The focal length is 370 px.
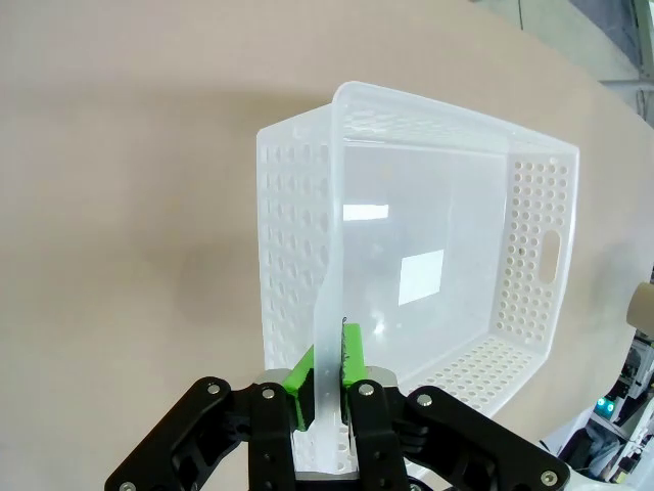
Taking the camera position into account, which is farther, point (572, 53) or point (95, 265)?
point (572, 53)

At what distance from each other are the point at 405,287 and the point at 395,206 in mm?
59

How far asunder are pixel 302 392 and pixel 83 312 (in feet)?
0.609

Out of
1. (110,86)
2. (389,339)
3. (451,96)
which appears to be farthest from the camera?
(451,96)

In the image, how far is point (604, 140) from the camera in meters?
0.395

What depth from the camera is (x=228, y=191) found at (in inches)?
9.32

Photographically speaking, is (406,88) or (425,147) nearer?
(425,147)

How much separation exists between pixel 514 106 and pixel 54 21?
39.4 cm

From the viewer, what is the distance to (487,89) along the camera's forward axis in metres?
0.297

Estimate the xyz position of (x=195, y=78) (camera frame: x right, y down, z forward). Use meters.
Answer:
(-0.084, -0.110, 0.210)

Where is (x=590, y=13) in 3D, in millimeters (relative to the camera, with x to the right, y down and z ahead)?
(1644, -1474, 1526)

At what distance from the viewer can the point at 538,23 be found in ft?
4.529

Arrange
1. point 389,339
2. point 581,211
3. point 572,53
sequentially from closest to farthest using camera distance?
point 389,339, point 581,211, point 572,53

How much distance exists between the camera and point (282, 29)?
0.727 feet

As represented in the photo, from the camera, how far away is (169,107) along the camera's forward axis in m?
0.209

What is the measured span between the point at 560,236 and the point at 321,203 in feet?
0.859

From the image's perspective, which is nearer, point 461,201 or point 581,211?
point 461,201

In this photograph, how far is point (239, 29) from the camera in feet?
0.693

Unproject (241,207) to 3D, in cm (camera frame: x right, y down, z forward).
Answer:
(-5.6, -2.9, 24.2)

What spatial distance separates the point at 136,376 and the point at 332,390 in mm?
182

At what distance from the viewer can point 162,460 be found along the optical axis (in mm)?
76

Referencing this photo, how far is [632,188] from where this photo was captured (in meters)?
0.457

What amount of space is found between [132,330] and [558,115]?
464mm
